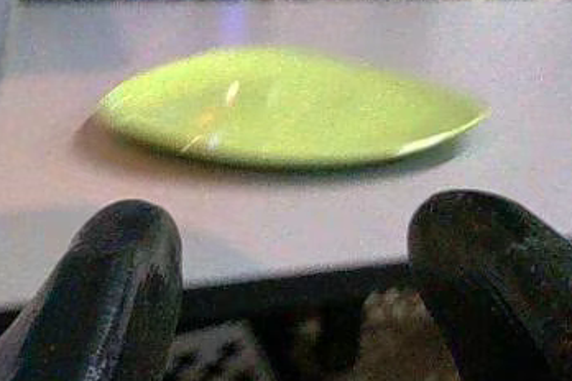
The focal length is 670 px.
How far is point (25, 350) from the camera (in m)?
0.064
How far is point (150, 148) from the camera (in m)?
0.375
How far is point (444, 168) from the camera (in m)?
0.351
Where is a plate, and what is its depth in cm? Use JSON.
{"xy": [326, 96], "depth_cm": 46.7}
